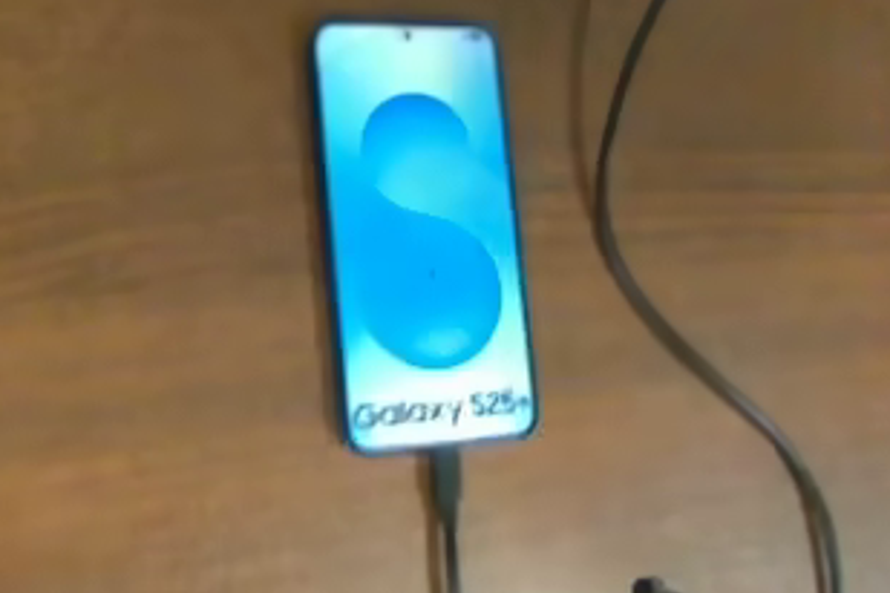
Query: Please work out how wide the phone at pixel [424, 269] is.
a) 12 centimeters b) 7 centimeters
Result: b)
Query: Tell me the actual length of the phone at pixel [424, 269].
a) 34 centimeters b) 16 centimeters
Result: b)
